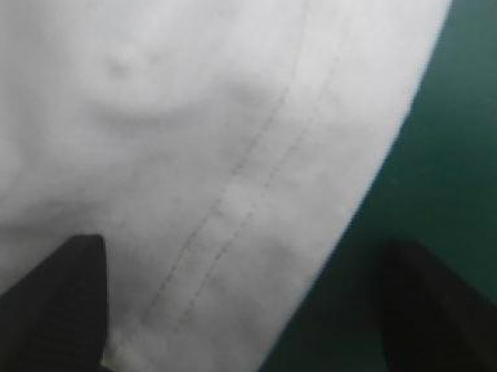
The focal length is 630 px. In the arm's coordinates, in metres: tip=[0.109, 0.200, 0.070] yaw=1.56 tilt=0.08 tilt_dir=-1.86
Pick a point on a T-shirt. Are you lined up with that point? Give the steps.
T-shirt: at (84, 30)
Going straight down, the gripper lands at: (244, 282)
Error right in the picture ~ -0.026 m
Error up in the picture ~ 0.050 m
Picture right, in the arm's axes = (cos(yaw), sin(yaw)) = (cos(1.56), sin(1.56)) = (0.011, 1.000)
Picture up, in the arm's axes = (-sin(yaw), cos(yaw)) = (-1.000, 0.011)
Move = error right * picture right + error up * picture up = -0.026 * (0.011, 1.000) + 0.050 * (-1.000, 0.011) = (-0.050, -0.025) m
Goal = tip + move = (0.109, 0.200) + (-0.050, -0.025) = (0.059, 0.175) m
Distance to move = sqrt((-0.050)**2 + (-0.025)**2) = 0.056 m
Lined up (within 0.02 m)? 0.056 >= 0.02, so no
